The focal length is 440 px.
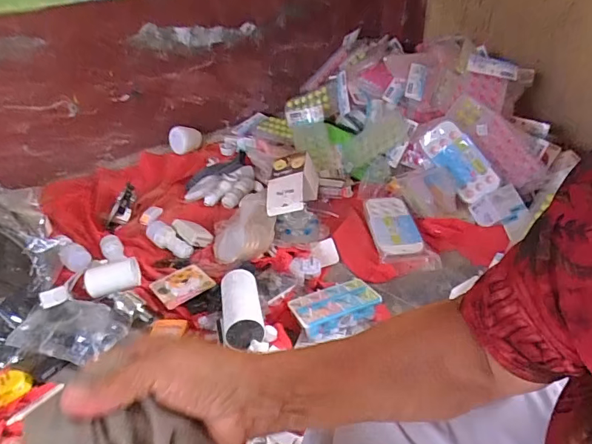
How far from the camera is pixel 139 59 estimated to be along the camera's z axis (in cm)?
134.5

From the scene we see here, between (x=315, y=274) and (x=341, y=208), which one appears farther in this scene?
(x=341, y=208)

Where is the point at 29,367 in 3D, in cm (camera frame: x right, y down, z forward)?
(-54.6, 29.7, 92.6)

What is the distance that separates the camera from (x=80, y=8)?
1.17m

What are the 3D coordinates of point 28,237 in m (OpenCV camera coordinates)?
(-0.649, 0.037, 1.089)

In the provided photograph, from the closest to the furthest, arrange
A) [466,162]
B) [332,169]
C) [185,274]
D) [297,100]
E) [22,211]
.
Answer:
[185,274] → [22,211] → [466,162] → [332,169] → [297,100]

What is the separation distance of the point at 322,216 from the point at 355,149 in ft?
1.07

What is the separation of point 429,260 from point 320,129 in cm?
66.1

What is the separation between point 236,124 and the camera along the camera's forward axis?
69.50 inches

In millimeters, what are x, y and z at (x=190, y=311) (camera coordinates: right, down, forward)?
(-240, 204, 1012)

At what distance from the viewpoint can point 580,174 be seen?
0.26m

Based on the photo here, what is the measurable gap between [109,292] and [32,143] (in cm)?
61.6

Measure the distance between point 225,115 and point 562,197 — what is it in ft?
5.14

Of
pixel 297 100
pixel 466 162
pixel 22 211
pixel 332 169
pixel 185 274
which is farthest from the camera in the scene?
pixel 297 100

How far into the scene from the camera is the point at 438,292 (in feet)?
3.57

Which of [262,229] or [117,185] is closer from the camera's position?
[262,229]

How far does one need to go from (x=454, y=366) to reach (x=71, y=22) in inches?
50.72

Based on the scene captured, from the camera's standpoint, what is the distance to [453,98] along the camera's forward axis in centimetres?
141.9

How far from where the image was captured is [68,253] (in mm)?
1100

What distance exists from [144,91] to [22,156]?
1.358 feet

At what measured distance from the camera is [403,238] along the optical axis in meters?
1.21

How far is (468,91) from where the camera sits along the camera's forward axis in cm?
141.6

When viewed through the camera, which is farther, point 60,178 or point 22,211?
point 60,178
